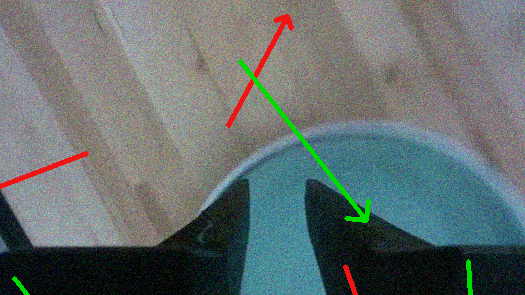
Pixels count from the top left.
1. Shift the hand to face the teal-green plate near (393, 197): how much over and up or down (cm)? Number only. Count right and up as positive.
(6.9, -2.9)
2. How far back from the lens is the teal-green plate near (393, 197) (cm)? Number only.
15.9
